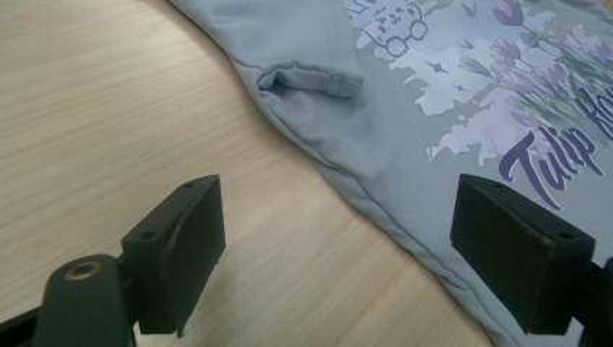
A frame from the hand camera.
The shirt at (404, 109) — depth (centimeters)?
18.0 cm

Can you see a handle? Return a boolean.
false

